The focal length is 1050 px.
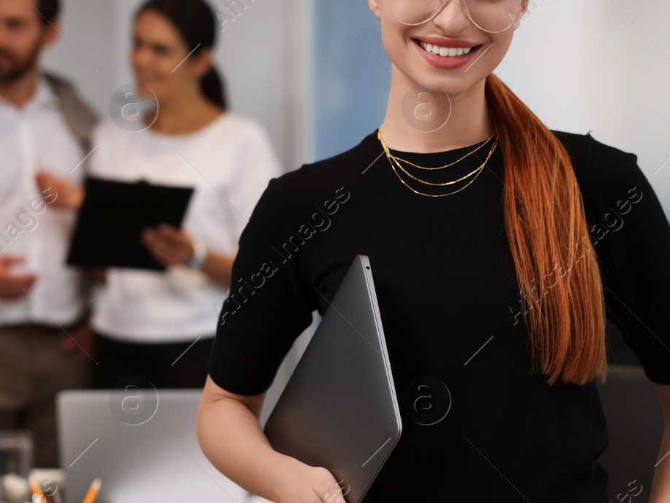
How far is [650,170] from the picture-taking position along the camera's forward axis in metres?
3.86

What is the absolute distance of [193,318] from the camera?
3.49 m

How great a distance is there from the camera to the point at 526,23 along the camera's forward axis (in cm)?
397

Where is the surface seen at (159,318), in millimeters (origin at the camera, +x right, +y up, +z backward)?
(-583, -224, -3476)

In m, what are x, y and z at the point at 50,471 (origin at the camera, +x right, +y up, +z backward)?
(-0.68, -0.53, -2.49)

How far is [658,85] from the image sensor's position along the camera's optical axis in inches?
152

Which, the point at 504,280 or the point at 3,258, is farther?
the point at 3,258

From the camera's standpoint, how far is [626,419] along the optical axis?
5.34 ft

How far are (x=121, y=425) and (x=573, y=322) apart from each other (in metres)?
1.30

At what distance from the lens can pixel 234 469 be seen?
1075 millimetres

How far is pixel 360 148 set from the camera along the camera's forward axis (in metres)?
1.11

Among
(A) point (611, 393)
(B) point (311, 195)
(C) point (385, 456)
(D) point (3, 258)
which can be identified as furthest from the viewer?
(D) point (3, 258)

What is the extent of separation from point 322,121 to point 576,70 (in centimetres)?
108

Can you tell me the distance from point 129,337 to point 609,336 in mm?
1799

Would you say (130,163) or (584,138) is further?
(130,163)

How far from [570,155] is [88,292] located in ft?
9.32

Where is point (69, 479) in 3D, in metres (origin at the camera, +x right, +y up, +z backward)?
(-0.54, -0.47, -2.13)

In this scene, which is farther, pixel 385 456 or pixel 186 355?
pixel 186 355

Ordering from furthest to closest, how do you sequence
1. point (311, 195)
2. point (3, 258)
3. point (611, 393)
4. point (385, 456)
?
1. point (3, 258)
2. point (611, 393)
3. point (311, 195)
4. point (385, 456)

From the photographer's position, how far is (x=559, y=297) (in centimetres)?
101

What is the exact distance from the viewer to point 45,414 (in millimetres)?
3659

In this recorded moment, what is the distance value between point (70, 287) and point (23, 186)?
1.27 ft

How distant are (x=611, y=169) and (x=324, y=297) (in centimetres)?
32
